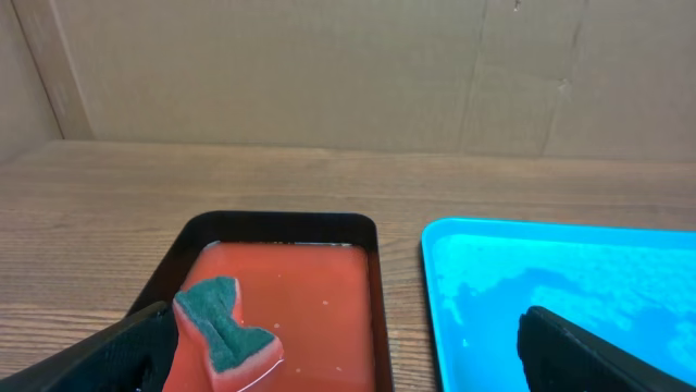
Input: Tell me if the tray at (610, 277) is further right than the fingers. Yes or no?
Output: yes
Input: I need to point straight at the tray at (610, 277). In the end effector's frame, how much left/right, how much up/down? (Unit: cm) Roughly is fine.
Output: 26 right, 15 down
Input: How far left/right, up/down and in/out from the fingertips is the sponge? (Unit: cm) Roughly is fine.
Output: 7 left, 13 down, 10 forward
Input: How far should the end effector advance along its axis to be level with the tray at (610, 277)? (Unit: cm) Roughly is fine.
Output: 21
